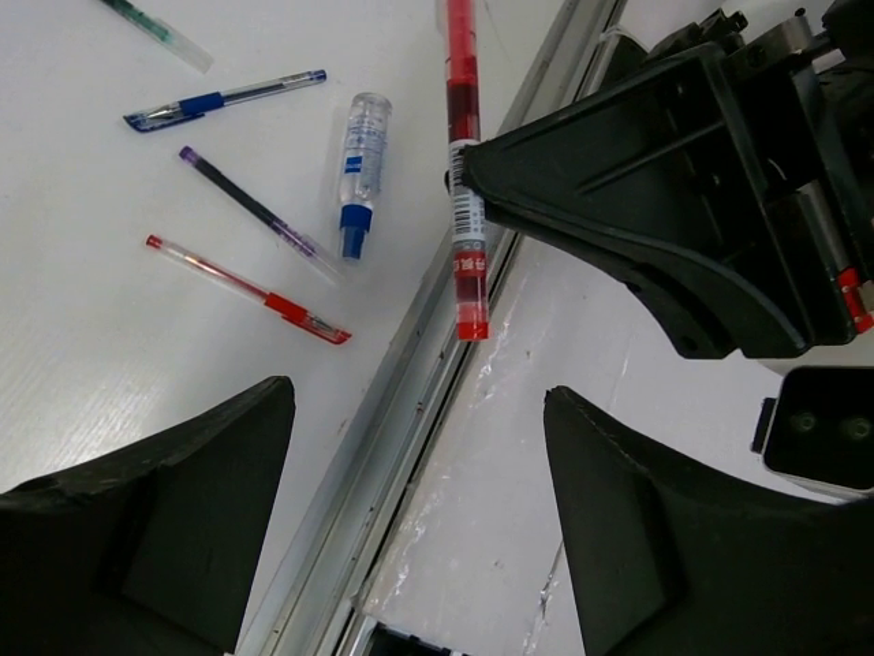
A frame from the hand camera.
Measured from the fingertips, the green pen is 0.370 m away.
